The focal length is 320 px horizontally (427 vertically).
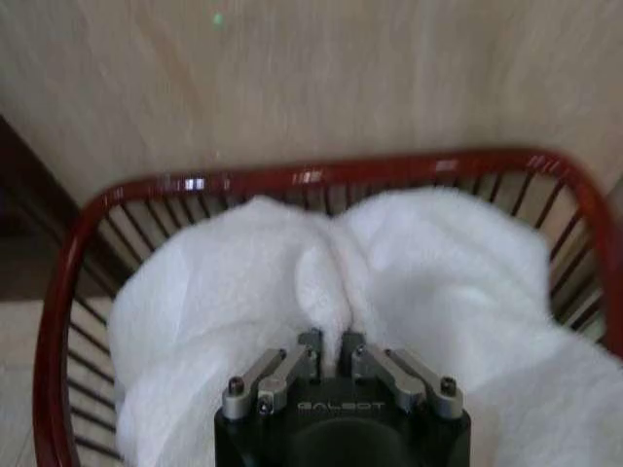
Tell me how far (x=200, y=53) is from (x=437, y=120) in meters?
0.20

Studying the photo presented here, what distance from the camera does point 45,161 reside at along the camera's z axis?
0.30 m

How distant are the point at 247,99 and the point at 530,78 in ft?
0.74

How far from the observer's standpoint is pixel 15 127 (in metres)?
0.27

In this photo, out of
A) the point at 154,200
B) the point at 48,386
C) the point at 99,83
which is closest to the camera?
the point at 48,386

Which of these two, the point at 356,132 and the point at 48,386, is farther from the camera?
the point at 356,132

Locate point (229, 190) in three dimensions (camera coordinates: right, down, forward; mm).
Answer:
(-80, -32, 287)

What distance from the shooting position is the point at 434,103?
0.864 feet

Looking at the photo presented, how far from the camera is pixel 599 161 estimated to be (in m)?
0.28

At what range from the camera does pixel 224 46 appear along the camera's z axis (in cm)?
23.6

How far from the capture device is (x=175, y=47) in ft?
0.77

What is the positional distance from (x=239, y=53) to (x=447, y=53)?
158 millimetres

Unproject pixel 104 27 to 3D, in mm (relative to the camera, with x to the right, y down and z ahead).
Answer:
(-155, -114, 227)

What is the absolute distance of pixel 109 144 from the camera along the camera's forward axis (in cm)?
29.1

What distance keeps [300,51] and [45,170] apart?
0.863 feet

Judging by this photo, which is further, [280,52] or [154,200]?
[154,200]

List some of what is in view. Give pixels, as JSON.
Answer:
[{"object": "white towel", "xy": [419, 282]}]

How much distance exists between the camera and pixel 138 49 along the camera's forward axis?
0.776 ft
